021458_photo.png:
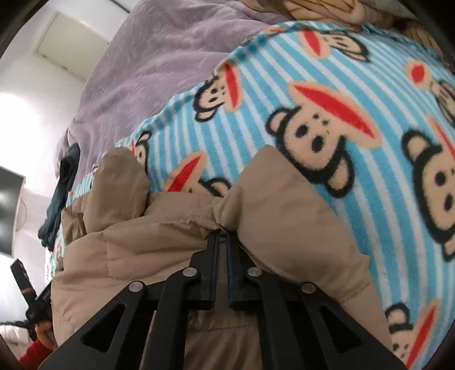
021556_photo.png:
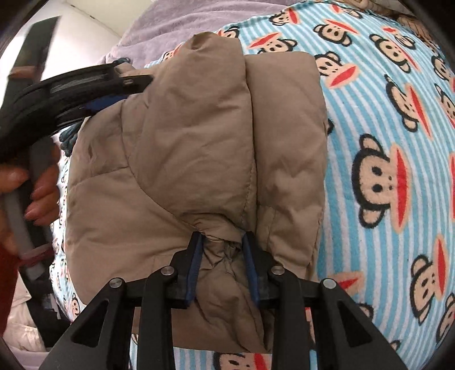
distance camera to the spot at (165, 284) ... 67mm
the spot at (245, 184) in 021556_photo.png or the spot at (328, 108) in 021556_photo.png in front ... The spot at (245, 184) in 021556_photo.png
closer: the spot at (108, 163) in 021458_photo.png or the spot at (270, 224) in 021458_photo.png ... The spot at (270, 224) in 021458_photo.png
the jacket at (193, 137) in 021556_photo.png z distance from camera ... 103mm
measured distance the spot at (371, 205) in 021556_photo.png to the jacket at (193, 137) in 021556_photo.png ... 150mm
